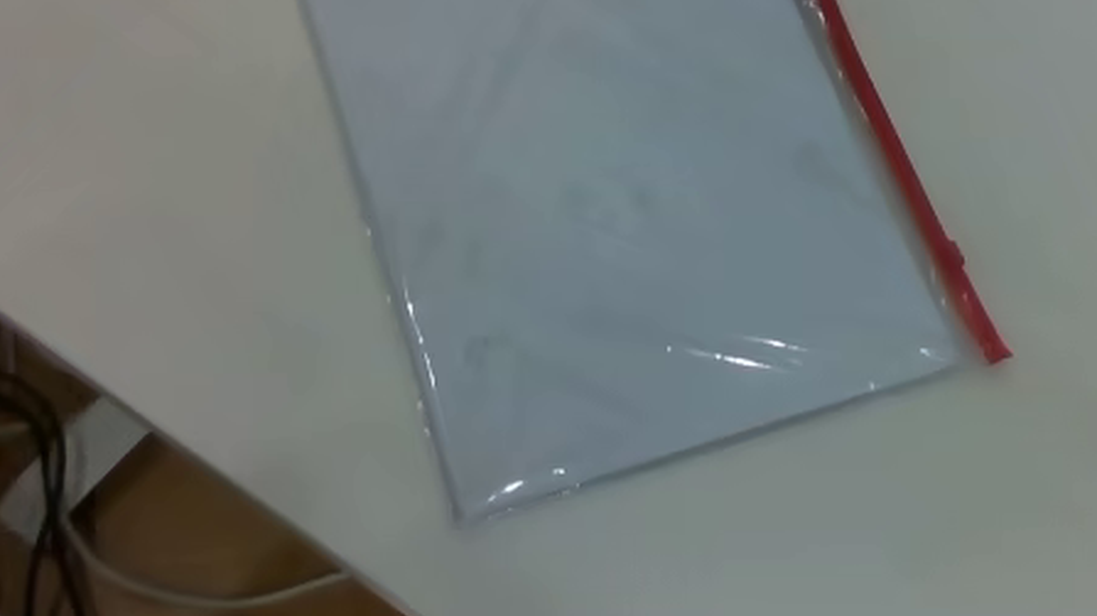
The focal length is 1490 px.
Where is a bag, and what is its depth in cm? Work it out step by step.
Location: (627, 160)
Opposite edges: (366, 217), (864, 67)
Span in the image = √((864 − 366)² + (217 − 67)²) = 520 px
Real span ≈ 23.2 cm
Distance = focal length × real span / span in the image = 1490 × 23.2 / 520 = 66.5 cm
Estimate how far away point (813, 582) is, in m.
0.577
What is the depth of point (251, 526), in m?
1.444
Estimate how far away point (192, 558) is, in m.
1.429
